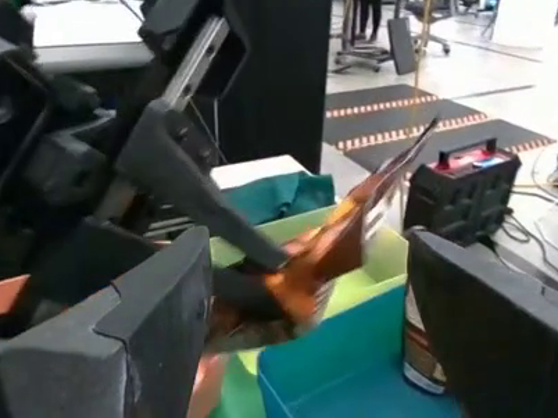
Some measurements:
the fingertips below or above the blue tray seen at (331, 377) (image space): Above.
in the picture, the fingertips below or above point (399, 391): Above.
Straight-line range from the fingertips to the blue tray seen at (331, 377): 12 in.
